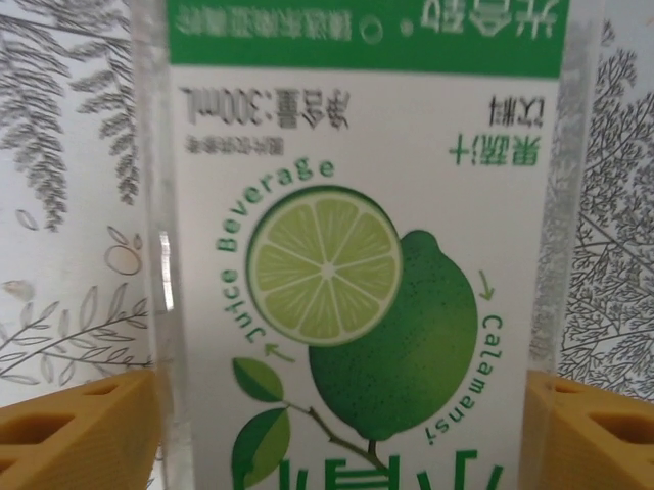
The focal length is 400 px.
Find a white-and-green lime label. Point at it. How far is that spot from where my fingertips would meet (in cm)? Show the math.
Where the fingertips would meet: at (330, 390), depth ≈ 9.4 cm
White-and-green lime label: at (360, 206), depth ≈ 5.5 cm
Ahead = object depth - fingertip depth = 5.5 - 9.4 = -3.9 cm
Right of the fingertips ≈ 0.4 cm
Down from the fingertips ≈ -3.9 cm
Distance = √(ahead² + right² + down²) = √((-3.9)² + 0.4² + (-3.9)²) = 5.5 cm
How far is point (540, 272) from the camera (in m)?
0.061
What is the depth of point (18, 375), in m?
0.096
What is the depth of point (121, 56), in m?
0.085
